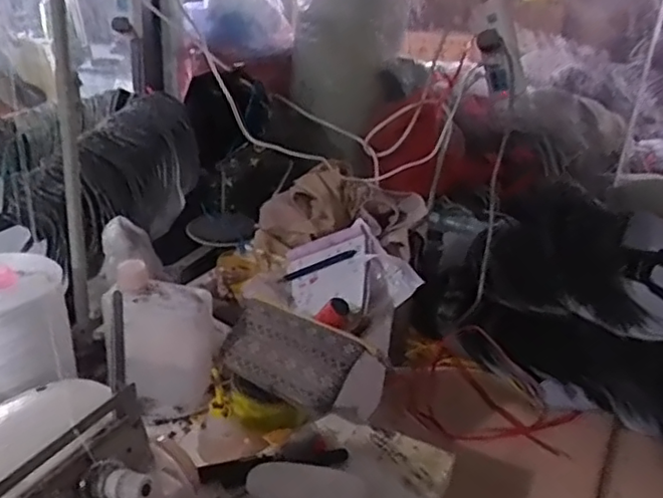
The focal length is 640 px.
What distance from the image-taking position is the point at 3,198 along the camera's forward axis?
101.8 centimetres

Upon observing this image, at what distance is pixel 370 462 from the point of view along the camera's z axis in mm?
694

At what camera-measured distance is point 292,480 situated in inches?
24.94

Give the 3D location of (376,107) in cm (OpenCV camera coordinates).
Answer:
(8.3, -26.3, 118.4)

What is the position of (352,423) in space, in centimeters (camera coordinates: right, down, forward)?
(2.5, 20.7, 75.7)

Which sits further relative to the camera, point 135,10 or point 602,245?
point 135,10

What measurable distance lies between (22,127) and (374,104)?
2.041 feet

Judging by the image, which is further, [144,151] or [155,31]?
[155,31]

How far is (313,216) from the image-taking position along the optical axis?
103.9 cm

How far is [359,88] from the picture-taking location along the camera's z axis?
1199mm

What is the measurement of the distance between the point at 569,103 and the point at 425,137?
244 mm

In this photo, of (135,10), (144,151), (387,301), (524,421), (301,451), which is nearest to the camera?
(301,451)

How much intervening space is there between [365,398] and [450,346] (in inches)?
9.37

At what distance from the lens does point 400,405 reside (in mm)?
955

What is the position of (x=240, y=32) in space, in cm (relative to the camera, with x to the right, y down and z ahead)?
(-18.2, -43.4, 127.5)

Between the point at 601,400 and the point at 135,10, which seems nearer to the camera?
the point at 601,400

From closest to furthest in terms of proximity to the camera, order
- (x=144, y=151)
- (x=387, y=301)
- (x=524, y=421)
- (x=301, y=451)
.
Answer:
(x=301, y=451)
(x=387, y=301)
(x=524, y=421)
(x=144, y=151)

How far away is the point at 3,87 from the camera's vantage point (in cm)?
183.2

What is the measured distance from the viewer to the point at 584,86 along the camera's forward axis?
96.9cm

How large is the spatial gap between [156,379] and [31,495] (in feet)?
1.23

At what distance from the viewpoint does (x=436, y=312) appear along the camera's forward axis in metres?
1.11

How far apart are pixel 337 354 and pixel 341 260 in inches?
8.14

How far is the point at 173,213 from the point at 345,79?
0.42m
